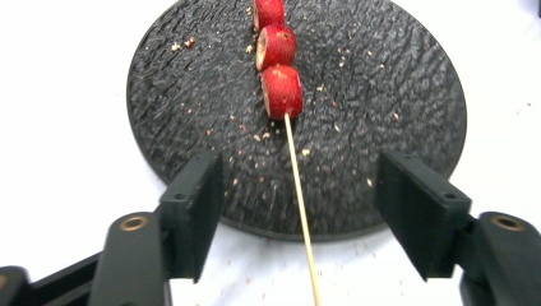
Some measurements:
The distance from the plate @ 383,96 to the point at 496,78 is 4.2 inches.
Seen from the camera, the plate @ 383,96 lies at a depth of 7.2 inches.
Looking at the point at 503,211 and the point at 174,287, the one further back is the point at 503,211.
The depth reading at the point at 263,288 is 5.4 inches.
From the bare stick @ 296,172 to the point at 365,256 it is 2.3 inches.
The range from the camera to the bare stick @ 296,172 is 5.9 inches.
